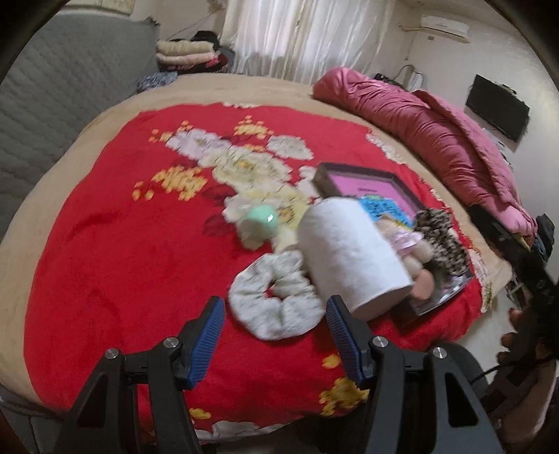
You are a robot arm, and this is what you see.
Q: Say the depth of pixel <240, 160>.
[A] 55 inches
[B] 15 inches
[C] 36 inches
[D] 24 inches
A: [B]
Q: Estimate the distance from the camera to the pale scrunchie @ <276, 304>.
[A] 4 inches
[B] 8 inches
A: [B]
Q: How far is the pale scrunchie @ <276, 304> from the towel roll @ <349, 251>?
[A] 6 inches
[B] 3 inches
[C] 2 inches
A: [B]
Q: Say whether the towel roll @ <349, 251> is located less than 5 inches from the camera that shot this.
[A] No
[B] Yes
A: [A]
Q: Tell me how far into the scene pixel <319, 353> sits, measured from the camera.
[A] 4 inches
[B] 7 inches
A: [B]
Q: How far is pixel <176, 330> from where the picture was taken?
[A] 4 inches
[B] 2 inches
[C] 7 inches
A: [C]
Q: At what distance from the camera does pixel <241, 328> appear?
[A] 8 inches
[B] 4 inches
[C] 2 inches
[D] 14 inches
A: [A]
